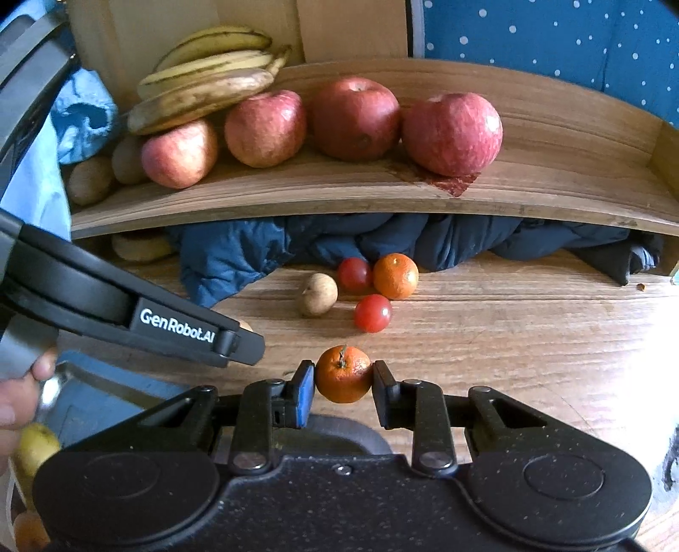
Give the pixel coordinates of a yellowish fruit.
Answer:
(36, 446)

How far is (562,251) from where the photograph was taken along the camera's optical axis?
23.6cm

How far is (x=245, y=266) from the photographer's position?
0.236 m

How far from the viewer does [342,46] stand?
20.6 cm

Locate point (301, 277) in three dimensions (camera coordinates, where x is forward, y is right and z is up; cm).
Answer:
(24.5, -3.2, 1.0)

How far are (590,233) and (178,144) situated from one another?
335 millimetres

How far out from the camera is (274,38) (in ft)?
0.673

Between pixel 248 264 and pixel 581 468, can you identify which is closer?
pixel 581 468

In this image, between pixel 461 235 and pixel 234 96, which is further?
pixel 461 235

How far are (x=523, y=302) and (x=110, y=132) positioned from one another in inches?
15.73

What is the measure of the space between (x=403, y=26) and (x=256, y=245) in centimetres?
21.5

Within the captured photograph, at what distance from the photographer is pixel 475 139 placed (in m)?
0.165

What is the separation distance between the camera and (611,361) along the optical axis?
0.165 metres

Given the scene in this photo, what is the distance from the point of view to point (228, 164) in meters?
0.244

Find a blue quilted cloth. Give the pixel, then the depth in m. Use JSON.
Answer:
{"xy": [238, 259], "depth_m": 0.230}

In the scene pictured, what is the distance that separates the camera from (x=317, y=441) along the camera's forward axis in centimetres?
15.5

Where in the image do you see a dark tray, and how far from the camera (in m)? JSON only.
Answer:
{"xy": [98, 399], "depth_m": 0.182}

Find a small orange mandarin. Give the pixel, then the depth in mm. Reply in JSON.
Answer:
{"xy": [343, 374], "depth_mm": 128}

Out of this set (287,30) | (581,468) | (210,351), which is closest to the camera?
(581,468)

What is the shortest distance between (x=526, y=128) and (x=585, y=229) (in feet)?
0.342

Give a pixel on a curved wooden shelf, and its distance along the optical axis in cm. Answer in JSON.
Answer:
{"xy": [297, 195], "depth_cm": 20.2}

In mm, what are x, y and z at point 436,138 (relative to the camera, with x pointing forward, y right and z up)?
(172, 56, 93)
